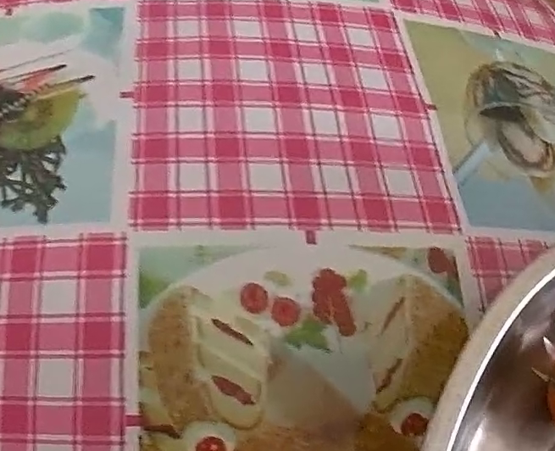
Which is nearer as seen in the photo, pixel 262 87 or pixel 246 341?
pixel 246 341

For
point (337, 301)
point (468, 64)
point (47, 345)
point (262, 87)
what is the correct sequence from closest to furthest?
1. point (47, 345)
2. point (337, 301)
3. point (262, 87)
4. point (468, 64)

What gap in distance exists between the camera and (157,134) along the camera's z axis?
0.622ft

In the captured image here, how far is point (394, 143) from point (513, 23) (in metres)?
0.139

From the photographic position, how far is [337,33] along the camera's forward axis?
0.230m

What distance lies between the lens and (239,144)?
7.61 inches

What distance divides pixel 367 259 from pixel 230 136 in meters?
0.067

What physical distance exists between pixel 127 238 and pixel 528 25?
257 mm

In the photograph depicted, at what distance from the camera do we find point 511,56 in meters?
0.250

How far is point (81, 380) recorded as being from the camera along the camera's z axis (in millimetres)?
144

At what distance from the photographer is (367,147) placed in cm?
20.3

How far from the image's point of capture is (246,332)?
159mm

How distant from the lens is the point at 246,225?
6.94 inches

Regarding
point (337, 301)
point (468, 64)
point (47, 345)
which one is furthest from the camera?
point (468, 64)

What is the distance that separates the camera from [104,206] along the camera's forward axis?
172mm

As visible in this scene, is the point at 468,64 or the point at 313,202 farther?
the point at 468,64

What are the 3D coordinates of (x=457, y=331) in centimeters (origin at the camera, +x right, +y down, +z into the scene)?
(6.4, 3.4, 17.3)

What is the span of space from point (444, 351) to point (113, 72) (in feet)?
0.540

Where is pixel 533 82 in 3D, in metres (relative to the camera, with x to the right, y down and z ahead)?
(0.136, -0.079, 0.244)

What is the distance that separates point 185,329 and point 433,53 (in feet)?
0.577

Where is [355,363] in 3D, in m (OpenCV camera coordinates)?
(0.026, 0.043, 0.161)

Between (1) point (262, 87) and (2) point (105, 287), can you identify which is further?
(1) point (262, 87)

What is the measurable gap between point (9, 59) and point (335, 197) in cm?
14.9
